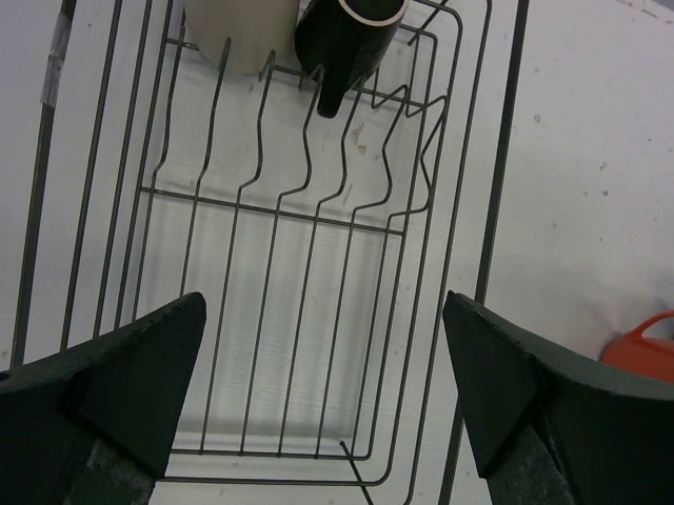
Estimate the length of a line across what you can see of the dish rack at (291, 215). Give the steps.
True span ~ 29.2 cm
Opposite edges: (81, 201), (448, 259)
Apparent span = sqrt((448 - 81)**2 + (259 - 201)**2) = 372 px
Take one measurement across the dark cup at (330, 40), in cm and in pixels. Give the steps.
True span ~ 6.4 cm
Opposite edges: (298, 25), (378, 64)
Apparent span = sqrt((378 - 298)**2 + (64 - 25)**2) = 89 px
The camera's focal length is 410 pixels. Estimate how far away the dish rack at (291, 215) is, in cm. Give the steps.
Distance = focal length * true span / apparent span = 410 * 29.2 / 372 = 32.2 cm
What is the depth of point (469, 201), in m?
0.379
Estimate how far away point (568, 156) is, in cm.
40.4
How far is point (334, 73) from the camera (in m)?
0.278
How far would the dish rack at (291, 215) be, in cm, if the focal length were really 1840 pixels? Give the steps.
Distance = focal length * true span / apparent span = 1840 * 29.2 / 372 = 144.4 cm
